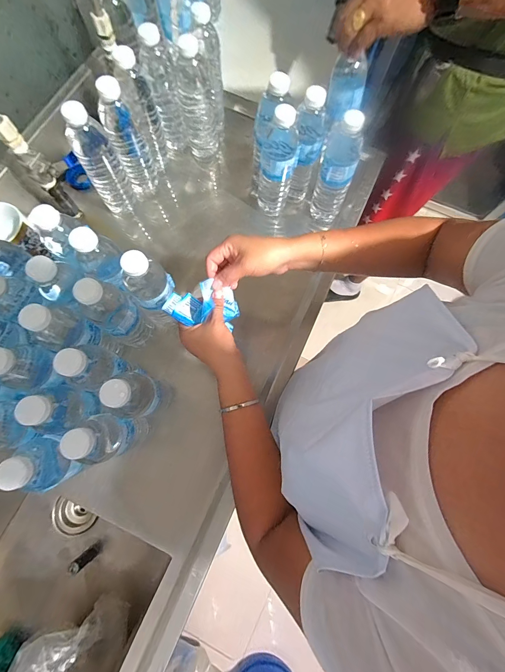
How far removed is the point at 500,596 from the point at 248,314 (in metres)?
0.604

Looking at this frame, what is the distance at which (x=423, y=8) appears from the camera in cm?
38.3

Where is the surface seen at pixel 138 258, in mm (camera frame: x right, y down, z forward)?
(-143, -97, 365)

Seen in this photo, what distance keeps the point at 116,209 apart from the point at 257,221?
0.940 feet

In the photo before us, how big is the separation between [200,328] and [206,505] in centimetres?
30.0

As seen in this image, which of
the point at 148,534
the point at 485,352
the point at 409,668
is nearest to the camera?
the point at 409,668

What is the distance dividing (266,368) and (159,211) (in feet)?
1.414

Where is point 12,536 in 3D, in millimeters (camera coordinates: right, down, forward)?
(-644, 537, 784)

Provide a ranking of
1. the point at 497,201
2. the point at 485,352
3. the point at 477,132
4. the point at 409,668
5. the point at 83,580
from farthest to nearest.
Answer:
the point at 497,201 → the point at 83,580 → the point at 477,132 → the point at 485,352 → the point at 409,668

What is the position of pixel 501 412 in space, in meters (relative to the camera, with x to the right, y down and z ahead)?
(0.157, 0.048, 0.185)

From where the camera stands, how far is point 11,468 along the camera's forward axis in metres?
0.300

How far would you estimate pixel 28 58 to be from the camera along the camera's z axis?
1.805 ft

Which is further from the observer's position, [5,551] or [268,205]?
[5,551]

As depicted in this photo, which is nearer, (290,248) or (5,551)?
(290,248)

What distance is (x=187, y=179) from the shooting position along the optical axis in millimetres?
687

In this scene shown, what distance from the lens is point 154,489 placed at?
1.588 feet

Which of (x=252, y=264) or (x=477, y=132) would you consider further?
(x=477, y=132)

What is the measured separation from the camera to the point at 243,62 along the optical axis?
76.7 cm

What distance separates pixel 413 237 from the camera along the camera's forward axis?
38.7 centimetres

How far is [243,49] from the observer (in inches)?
30.21

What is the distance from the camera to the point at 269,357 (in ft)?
2.286

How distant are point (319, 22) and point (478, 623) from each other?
1.290 m

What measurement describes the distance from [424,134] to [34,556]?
147.5 centimetres
